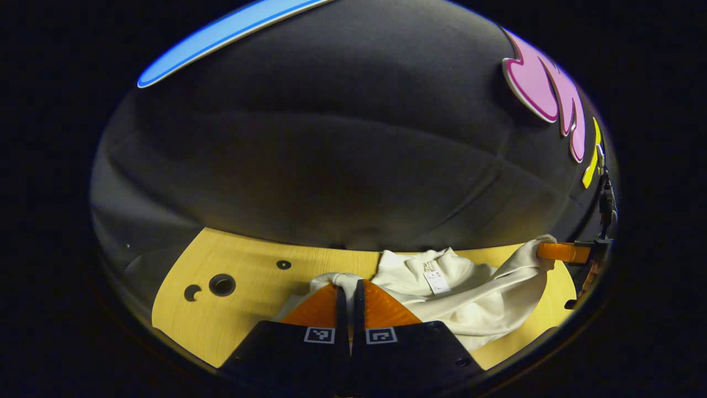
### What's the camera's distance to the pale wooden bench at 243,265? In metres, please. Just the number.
0.249

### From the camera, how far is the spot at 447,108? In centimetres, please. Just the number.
11.6

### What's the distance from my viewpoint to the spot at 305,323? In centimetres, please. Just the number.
7.1

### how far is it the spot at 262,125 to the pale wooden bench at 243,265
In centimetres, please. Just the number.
25.9

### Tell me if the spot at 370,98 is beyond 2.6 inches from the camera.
yes

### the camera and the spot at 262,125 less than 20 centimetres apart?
yes

